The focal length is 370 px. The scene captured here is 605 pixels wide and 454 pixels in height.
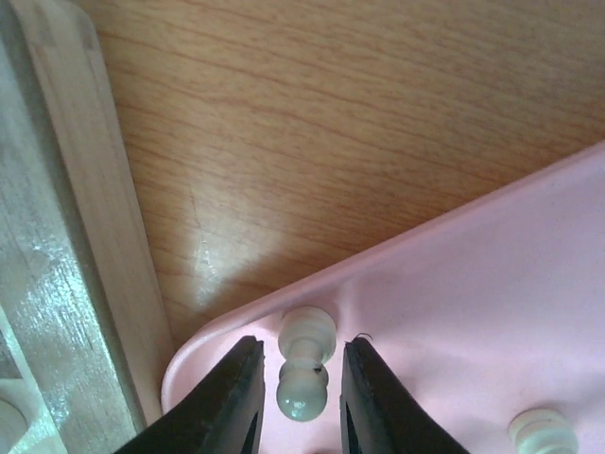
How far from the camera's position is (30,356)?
87mm

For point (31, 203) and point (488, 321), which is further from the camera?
point (488, 321)

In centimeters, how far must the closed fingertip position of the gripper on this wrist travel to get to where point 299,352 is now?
0.8

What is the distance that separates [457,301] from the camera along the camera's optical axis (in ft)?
0.31

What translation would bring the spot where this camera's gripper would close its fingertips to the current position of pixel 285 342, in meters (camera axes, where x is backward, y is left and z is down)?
(0.002, 0.005, -0.004)

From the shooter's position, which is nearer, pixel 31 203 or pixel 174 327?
pixel 31 203

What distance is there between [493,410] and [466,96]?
88 mm

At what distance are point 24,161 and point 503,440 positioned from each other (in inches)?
5.63

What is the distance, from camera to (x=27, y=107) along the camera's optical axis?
6.5cm

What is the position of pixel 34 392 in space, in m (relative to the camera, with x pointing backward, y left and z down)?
(-0.092, 0.067, 0.042)

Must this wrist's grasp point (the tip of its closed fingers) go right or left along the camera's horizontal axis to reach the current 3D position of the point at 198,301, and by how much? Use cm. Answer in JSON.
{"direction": "left", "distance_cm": 3.1}

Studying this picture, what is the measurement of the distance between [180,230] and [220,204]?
1.4 cm

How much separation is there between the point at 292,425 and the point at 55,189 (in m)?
0.10

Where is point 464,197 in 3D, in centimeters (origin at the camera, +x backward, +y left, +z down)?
(-8.7, -3.8, -0.7)

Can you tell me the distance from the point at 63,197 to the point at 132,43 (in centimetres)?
3.8

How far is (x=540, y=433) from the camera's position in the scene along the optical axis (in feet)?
0.33

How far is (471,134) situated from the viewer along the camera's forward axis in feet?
0.27

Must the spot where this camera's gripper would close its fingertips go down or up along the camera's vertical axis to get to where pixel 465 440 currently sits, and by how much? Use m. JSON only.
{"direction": "down", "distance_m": 0.032}

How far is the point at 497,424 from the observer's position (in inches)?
4.28

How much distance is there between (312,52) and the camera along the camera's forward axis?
0.08m

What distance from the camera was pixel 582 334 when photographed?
95 millimetres

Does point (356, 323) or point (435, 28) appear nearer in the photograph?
point (435, 28)

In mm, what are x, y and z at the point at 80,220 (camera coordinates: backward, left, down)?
(-75, 45, -1)

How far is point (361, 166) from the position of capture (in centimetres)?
8.7

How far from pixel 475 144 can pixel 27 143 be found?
9.0 centimetres
